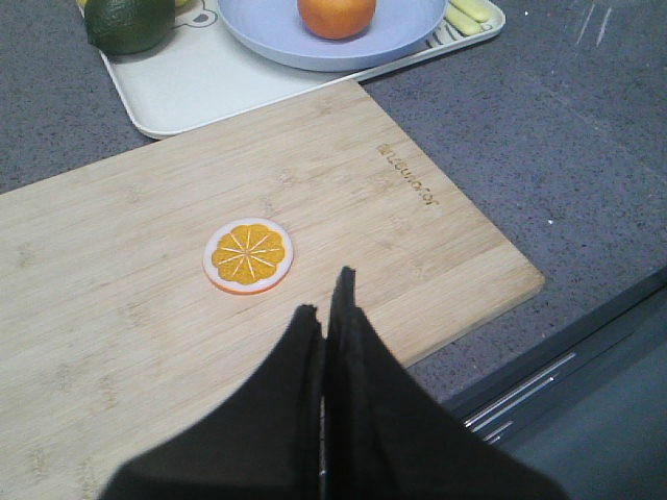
> Is the point at 429,189 nearer to the camera than the point at 286,80, or the other way round?
The point at 429,189
> Is the point at 68,81 nearer to the camera than the point at 400,217, or the other way round?
The point at 400,217
> Is the point at 309,163 nearer to the camera than the point at 141,289, or the other way round?
The point at 141,289
> What distance separates the point at 310,153 from the camera, in m?
Roughly 0.392 m
> I'm wondering how far the point at 309,163 is from the point at 286,80. Give it in m.
Roughly 0.119 m
> how far is the point at 68,81 from the point at 141,289 in real life
Give it in m.
Roughly 0.253 m
